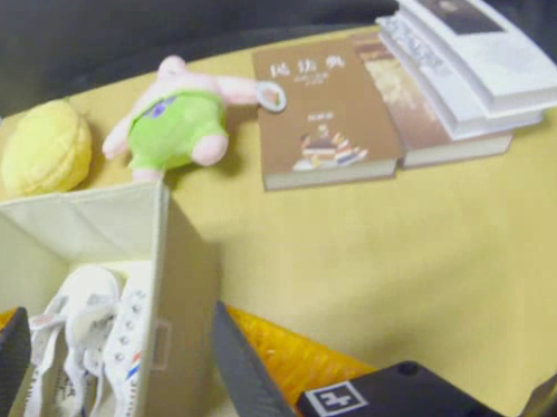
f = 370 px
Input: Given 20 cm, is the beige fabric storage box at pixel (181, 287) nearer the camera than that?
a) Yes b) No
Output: b
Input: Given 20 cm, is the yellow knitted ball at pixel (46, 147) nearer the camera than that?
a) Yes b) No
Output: b
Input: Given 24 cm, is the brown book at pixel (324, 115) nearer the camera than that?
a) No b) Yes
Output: a
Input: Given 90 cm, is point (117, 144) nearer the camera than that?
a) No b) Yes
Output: b
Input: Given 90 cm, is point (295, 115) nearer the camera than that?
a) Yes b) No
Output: a
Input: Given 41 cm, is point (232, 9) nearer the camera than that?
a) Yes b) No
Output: b
